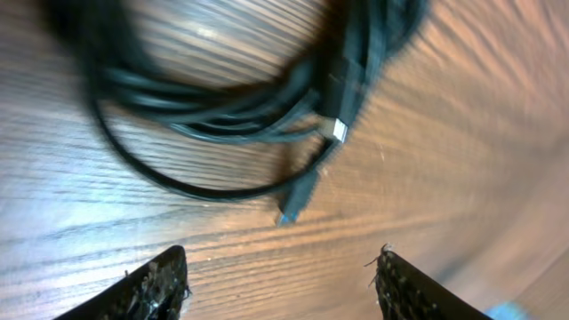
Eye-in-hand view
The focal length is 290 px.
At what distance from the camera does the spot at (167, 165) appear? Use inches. Approximately 4.9 in.
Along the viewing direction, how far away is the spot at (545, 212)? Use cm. Depth: 41.7 cm.
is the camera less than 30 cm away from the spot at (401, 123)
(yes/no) yes
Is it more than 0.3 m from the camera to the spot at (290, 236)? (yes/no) no
